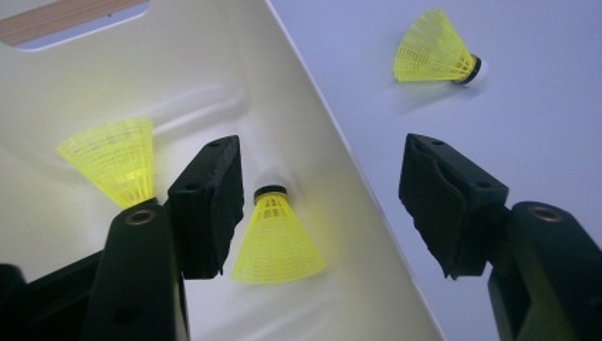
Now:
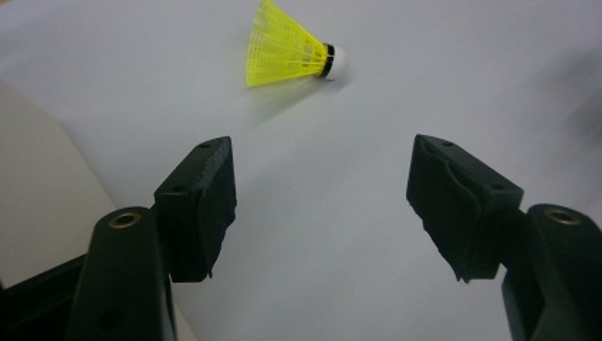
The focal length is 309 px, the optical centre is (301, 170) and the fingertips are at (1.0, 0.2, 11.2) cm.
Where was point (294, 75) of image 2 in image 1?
[438, 78]
